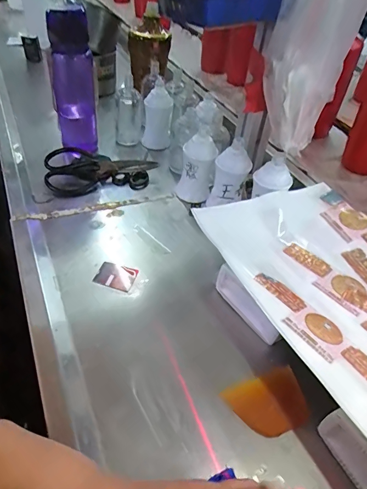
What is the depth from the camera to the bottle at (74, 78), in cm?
63.2
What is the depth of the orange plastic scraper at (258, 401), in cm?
37.5
